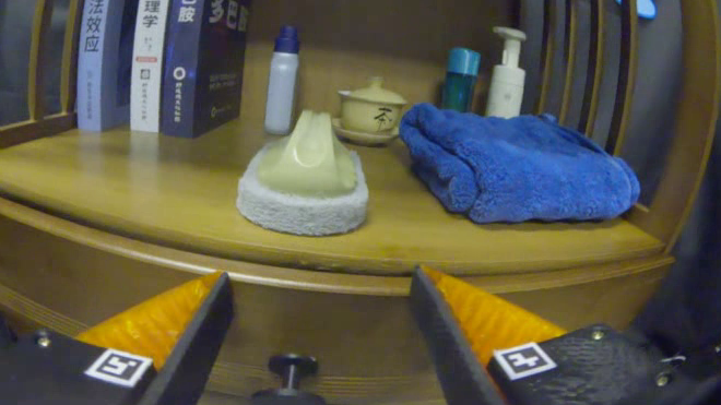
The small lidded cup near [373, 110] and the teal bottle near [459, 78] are 12.2 cm apart.
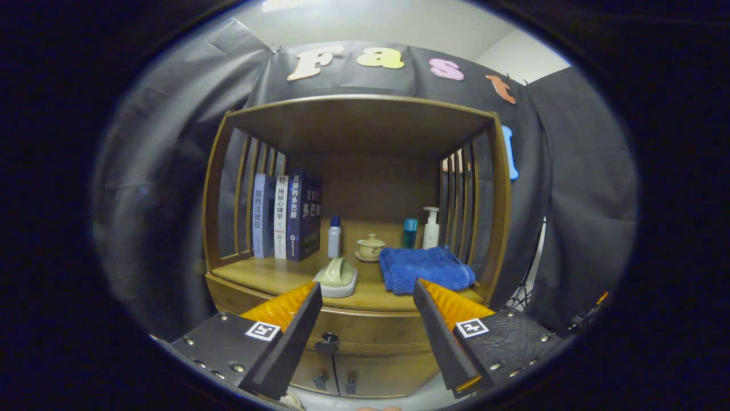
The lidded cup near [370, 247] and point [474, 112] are 42.9 cm apart.
